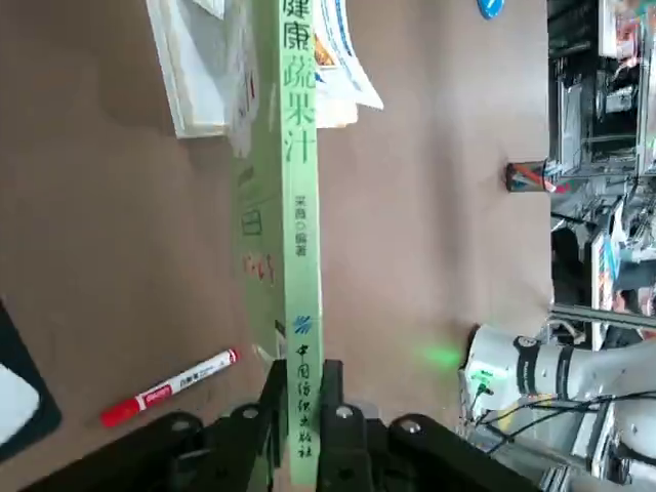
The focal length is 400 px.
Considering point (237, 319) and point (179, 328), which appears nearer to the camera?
point (179, 328)

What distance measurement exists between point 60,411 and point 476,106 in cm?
91.5

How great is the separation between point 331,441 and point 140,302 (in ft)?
1.112

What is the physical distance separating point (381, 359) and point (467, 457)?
0.608 m

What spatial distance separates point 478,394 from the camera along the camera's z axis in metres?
0.912

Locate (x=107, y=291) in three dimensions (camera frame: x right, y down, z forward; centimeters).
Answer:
(-20.2, 3.6, 35.8)

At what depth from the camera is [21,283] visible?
12.26 inches

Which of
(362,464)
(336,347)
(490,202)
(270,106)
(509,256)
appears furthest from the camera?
(509,256)

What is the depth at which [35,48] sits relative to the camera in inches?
12.21

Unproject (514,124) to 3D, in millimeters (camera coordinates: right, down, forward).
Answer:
(501, -346, 1074)

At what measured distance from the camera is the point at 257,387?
0.489 metres

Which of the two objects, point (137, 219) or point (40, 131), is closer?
point (40, 131)

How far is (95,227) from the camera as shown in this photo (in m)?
0.348

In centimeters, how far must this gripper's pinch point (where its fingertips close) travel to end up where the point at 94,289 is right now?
27.9

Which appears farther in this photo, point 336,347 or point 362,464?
point 336,347

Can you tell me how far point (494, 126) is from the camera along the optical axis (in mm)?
975

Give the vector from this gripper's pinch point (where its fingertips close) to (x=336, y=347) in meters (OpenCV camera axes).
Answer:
(0.018, 0.093, 0.436)

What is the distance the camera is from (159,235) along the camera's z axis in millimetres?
389

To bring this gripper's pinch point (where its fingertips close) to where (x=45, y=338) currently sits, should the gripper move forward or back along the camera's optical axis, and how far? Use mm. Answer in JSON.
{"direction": "forward", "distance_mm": 169}

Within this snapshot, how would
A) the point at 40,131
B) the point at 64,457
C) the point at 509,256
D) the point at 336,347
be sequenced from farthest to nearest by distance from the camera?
the point at 509,256
the point at 336,347
the point at 64,457
the point at 40,131

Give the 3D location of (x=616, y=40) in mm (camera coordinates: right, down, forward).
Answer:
(1509, -1112, 2078)

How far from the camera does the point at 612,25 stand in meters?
2.026

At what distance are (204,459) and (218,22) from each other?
1.315ft

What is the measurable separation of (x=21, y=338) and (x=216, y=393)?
0.656ft

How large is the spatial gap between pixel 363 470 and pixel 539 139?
4.583 ft

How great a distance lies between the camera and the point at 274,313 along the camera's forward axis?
6.10 inches

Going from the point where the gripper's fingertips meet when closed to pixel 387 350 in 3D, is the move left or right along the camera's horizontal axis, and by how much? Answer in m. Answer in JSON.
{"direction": "right", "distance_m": 0.109}
